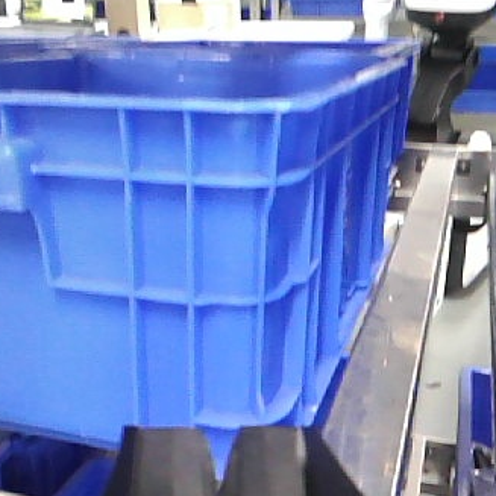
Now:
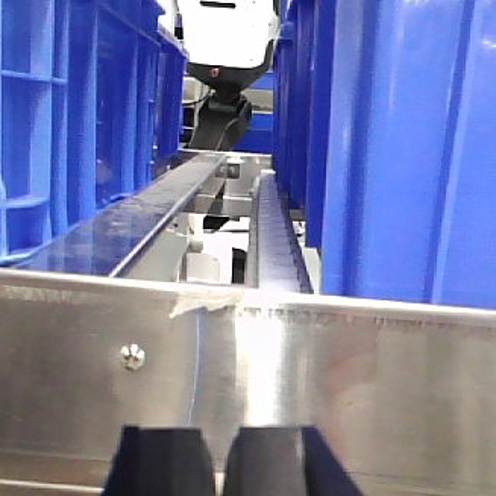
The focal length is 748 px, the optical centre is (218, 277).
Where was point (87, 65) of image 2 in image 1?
[336, 211]
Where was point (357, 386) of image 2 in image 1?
out of view
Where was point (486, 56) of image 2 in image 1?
out of view
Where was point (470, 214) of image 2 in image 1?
out of view
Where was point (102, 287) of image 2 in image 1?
out of view
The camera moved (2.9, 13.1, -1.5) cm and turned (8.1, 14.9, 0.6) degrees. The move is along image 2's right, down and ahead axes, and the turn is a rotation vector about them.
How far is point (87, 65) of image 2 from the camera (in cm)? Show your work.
Same point in image 1: (336, 211)
Lens distortion: small
Without the rotation = (336, 211) rotated by (-8.1, -14.9, -0.6) degrees = (140, 317)
Parallax in y = 317 - 65 = 252 px
Pixels from centre = 317 - 277 = 40 px
Depth = (focal length × move down - pixels from centre × move ahead) / parallax = (748 × 13.1 - 40 × (-1.5)) / 252 = (9798.8 - (-60)) / 252 = 9858.8 / 252 = 39.1 cm
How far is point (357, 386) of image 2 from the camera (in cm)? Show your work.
Same point in image 1: out of view, so can't triangulate
Depth by eye ≈ 25.2 cm
